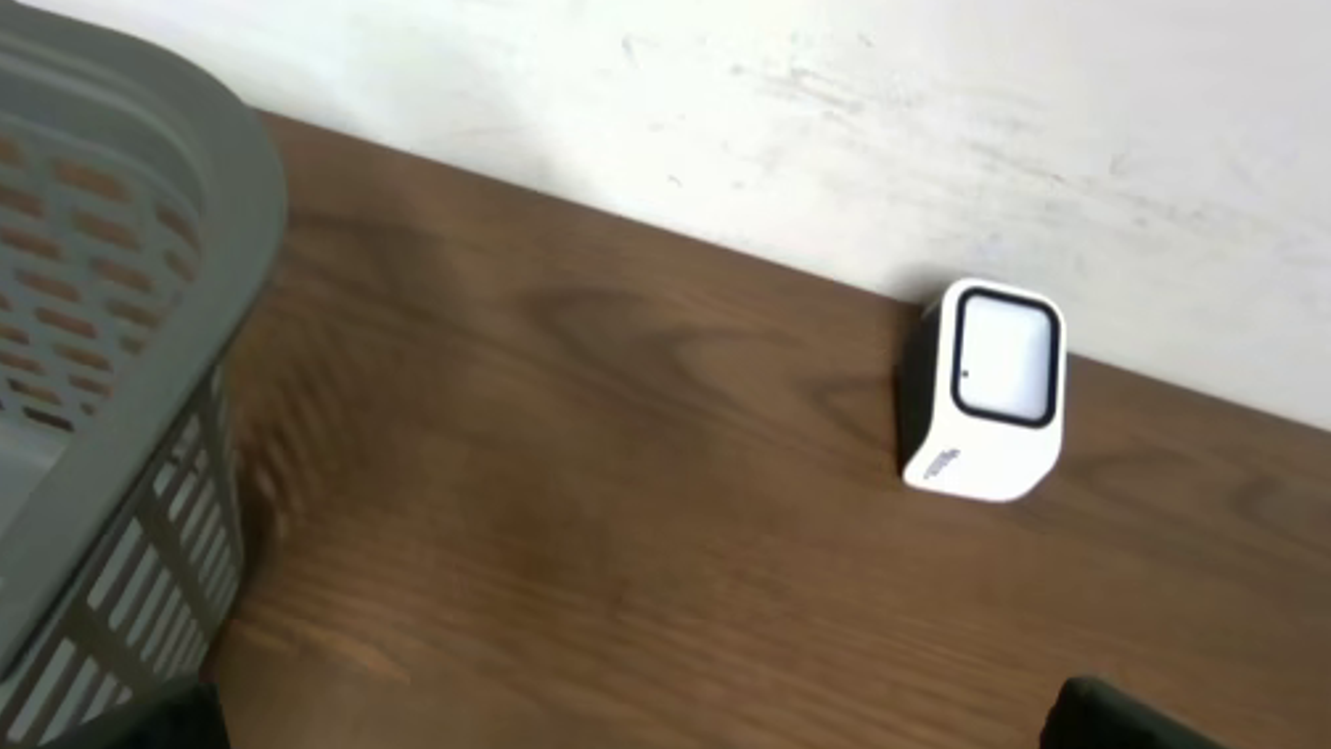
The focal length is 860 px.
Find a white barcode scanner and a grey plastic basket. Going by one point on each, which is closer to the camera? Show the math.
White barcode scanner: at (983, 363), depth ~ 53.5 cm
Grey plastic basket: at (48, 271), depth ~ 34.4 cm
Comparison: 34.4 < 53.5
Closer: grey plastic basket
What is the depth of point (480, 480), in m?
0.510
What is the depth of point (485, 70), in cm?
55.2
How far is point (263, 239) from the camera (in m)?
0.256
